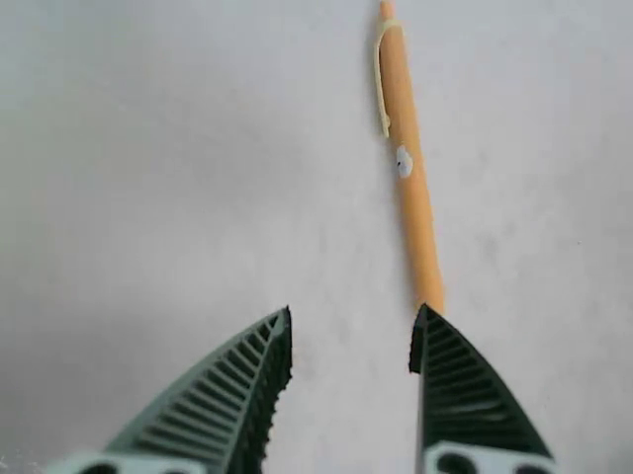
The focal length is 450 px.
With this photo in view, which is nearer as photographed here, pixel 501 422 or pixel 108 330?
pixel 501 422

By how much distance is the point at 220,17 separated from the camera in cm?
20.5

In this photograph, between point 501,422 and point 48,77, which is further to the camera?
point 48,77

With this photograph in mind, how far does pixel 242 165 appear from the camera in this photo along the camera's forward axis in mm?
203

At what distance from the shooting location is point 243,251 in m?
0.20

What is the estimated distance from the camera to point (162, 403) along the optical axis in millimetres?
89

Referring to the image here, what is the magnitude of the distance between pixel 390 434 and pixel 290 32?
0.615 feet

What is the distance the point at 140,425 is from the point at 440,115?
17.3cm

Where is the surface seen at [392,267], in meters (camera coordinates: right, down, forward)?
(0.034, 0.014, 0.201)

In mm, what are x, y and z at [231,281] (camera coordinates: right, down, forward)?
(-39, 21, 203)

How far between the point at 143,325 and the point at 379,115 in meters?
0.14

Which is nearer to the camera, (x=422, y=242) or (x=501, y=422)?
(x=501, y=422)

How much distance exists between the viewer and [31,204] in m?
0.20

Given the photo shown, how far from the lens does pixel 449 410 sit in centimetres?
8.8

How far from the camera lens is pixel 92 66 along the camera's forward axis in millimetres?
206

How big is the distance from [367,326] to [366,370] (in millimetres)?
20

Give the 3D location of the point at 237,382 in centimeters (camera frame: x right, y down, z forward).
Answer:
(-1.8, 3.3, 9.9)

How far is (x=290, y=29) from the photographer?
0.20 meters

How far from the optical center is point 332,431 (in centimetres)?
20.2

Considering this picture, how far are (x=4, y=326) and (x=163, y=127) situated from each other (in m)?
0.12

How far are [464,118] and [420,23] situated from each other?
0.05 meters
